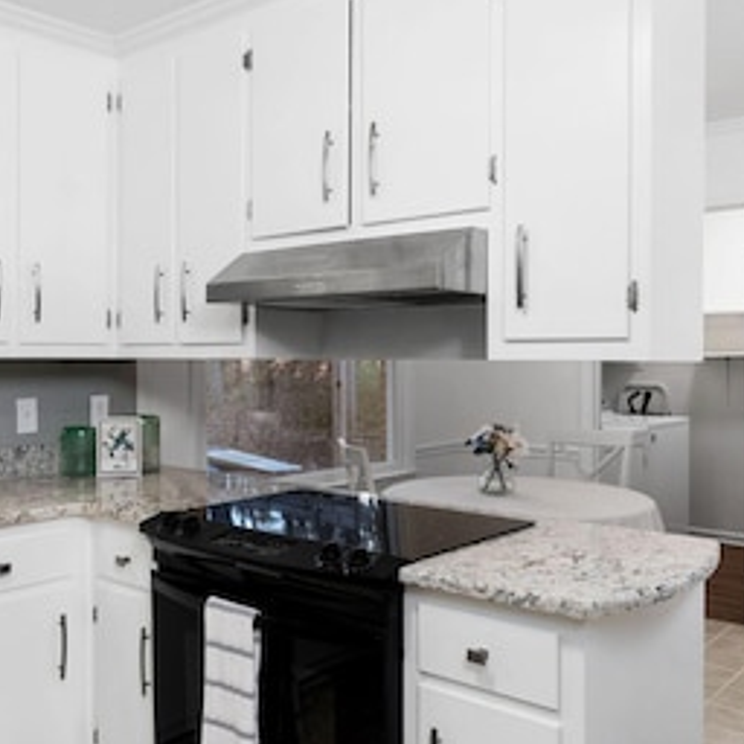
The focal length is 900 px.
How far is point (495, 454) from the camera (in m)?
3.32
